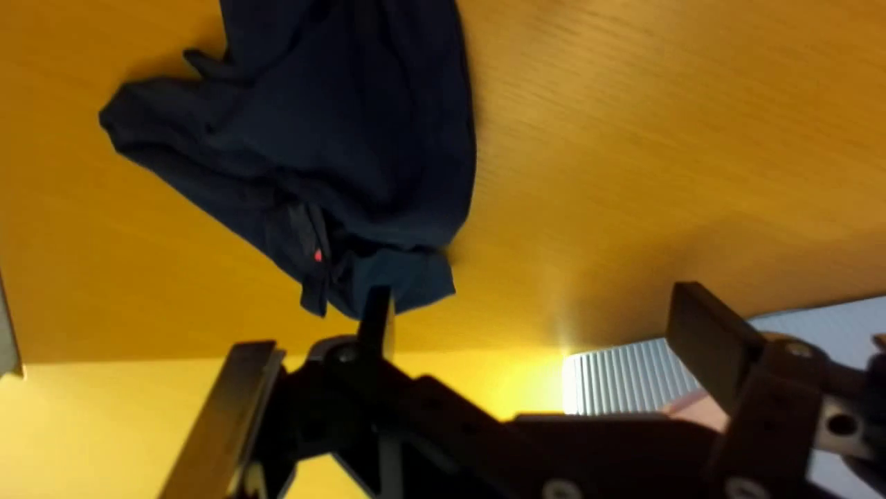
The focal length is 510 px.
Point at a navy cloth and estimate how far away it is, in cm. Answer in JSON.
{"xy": [312, 143], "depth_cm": 30.5}
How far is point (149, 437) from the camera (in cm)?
62.5
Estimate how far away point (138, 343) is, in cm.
52.8
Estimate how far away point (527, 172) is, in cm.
36.1
